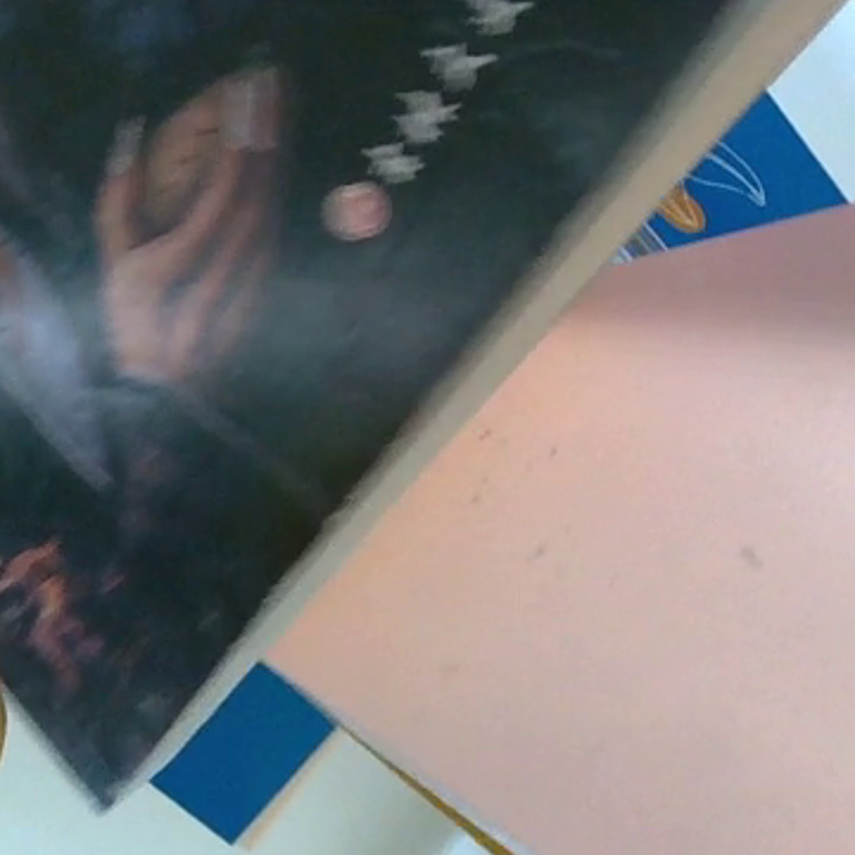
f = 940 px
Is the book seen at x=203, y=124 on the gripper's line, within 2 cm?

no

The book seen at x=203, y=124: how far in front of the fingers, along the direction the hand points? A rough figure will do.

2 cm

